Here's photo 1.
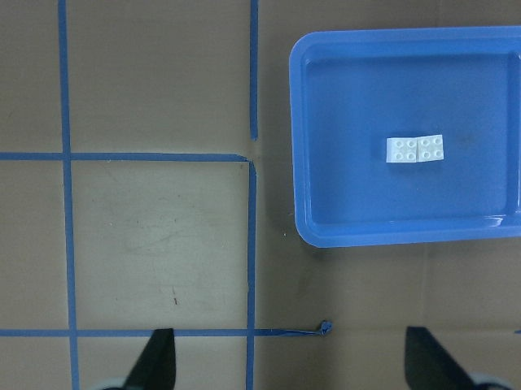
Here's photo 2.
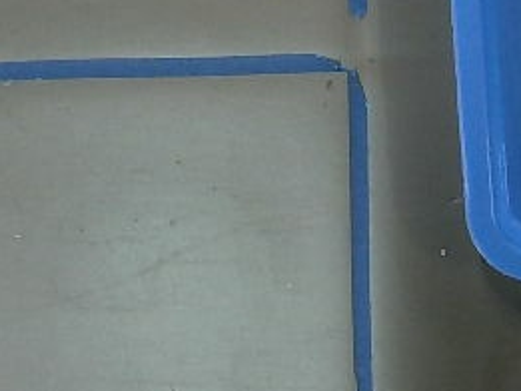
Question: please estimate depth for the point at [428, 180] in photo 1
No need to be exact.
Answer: 51 centimetres.

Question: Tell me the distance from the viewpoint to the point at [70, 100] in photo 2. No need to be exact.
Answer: 51 centimetres.

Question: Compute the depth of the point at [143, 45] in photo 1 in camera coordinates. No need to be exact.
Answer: 48 centimetres.

